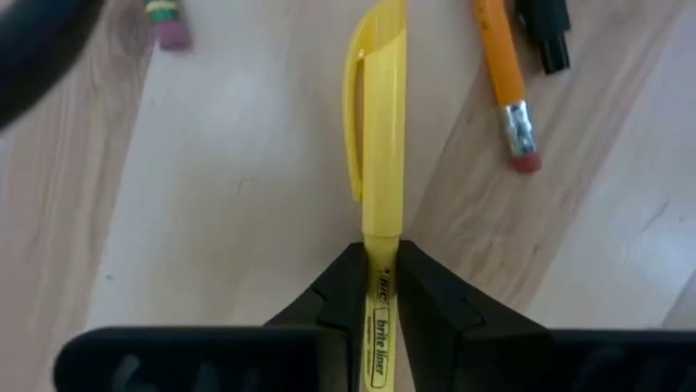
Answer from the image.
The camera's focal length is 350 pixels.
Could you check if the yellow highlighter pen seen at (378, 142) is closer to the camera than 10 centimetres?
yes

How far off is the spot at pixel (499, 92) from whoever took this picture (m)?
0.083 metres

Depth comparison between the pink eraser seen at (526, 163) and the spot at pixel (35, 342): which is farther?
the spot at pixel (35, 342)

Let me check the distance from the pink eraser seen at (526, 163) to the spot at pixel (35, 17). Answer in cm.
12.6 centimetres

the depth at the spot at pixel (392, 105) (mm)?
79 millimetres

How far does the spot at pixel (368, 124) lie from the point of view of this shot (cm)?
8.1 centimetres

